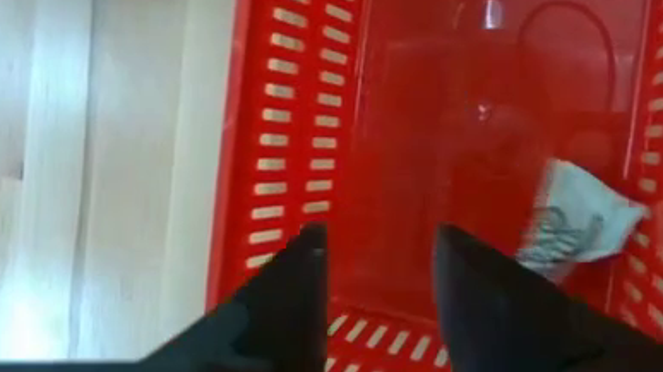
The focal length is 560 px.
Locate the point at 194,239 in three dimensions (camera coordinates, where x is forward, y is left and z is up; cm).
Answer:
(22.0, 5.4, -2.1)

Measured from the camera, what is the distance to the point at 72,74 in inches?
9.57

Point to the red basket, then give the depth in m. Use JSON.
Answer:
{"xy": [293, 95], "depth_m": 0.162}

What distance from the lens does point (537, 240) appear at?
0.16 meters

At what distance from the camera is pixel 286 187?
0.546 ft

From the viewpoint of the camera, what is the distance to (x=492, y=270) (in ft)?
0.28

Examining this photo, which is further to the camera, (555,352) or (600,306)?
(600,306)

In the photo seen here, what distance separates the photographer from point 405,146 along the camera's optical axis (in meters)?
0.18

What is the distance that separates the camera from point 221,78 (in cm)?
21.2

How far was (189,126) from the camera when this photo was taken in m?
0.22

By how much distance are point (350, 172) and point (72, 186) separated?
0.13 metres

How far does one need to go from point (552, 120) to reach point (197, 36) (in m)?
0.14

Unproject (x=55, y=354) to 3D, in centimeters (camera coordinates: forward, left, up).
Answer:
(25.4, 12.5, -7.6)

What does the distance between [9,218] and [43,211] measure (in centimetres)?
2.4

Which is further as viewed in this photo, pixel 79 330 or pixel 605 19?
pixel 79 330

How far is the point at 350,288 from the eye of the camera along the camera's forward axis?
0.627 feet

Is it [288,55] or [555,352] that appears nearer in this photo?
[555,352]

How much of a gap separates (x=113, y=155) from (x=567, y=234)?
180 millimetres
